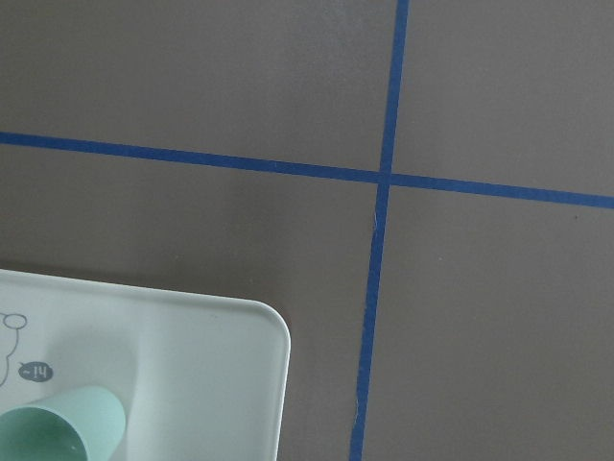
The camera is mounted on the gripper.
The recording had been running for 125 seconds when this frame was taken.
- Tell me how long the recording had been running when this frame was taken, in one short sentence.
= It had been running for 125 seconds.
- what is distance of point x=530, y=251 to the camera
In cm, please. Just the number.
= 37.4
- Depth reading at point x=128, y=227? In cm, please. Just the number.
= 37.5
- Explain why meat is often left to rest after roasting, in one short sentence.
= Resting helps the meat hold on to its juices when it is cut.
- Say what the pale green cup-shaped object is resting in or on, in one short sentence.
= It is lying in the white tray.
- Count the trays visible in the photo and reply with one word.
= One
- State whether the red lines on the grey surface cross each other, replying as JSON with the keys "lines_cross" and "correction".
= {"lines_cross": true, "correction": "The lines are blue, not red."}
- How far is the cup at x=62, y=432 from me, looking through this camera? In cm, please. Just the number.
= 34.9
- Kindly provide the distance between point x=248, y=277 and the cup at x=62, y=432. In cm, please. Just the number.
= 19.0
